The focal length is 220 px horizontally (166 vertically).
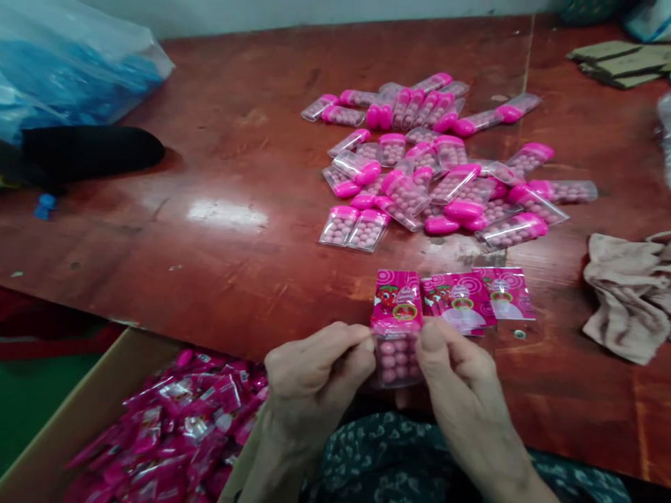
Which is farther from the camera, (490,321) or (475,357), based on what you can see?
(490,321)

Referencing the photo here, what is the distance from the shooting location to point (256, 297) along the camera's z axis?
0.279 m

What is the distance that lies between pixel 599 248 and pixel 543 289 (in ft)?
0.278

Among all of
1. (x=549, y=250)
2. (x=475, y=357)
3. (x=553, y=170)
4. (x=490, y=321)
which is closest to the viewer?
(x=475, y=357)

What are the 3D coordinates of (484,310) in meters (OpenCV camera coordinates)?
(0.144, 0.077, 0.192)

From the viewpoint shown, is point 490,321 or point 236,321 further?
point 236,321

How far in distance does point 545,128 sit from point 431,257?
0.311 meters

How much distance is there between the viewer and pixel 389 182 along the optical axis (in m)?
0.246

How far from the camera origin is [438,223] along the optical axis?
24.7cm

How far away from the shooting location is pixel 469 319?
0.195 m

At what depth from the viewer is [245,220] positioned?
335mm

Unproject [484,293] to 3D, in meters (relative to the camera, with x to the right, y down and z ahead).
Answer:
(0.150, 0.057, 0.199)

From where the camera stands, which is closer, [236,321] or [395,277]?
[395,277]

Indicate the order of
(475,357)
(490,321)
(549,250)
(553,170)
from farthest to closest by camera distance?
(553,170), (549,250), (490,321), (475,357)

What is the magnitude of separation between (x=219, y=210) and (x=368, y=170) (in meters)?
0.232

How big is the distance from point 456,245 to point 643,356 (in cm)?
19.9

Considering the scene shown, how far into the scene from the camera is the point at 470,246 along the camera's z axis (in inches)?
9.26

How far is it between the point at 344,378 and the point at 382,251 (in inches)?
6.67

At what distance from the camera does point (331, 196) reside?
1.033 ft

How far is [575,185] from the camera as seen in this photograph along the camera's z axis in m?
0.216

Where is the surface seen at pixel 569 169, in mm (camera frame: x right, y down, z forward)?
(303, -142, 236)

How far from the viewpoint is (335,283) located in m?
0.260

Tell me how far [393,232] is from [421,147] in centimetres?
16.4
